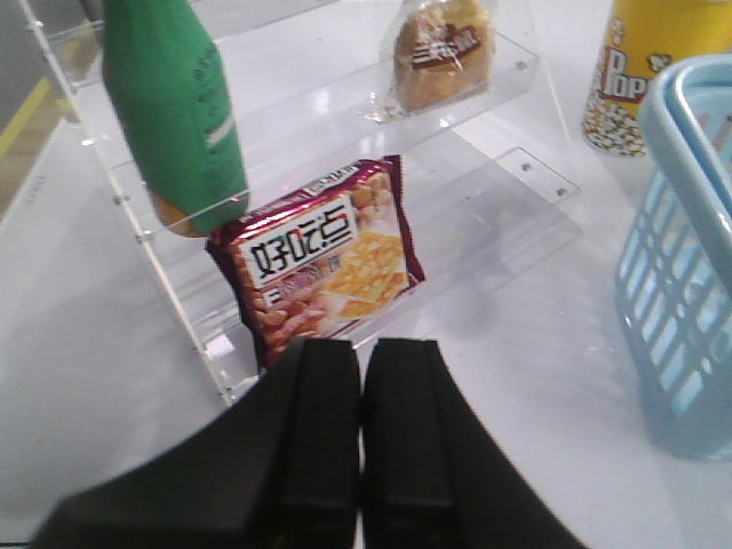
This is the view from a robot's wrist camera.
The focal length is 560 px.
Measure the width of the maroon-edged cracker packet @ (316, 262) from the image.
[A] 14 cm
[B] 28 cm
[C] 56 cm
[A]
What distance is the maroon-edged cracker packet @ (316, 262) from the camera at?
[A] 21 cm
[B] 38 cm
[B]
